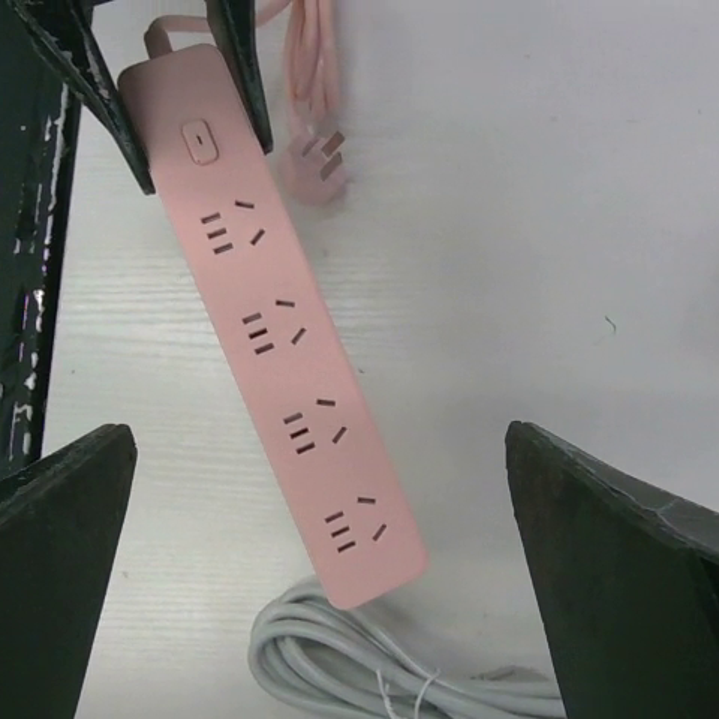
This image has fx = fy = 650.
[request] Is the pink power strip at (208, 171) slimmer than 6 centimetres?
[reply] Yes
[request] which way should the pink power strip at (208, 171) move sideways to be horizontally centered in the image? one word please.
[reply] Right
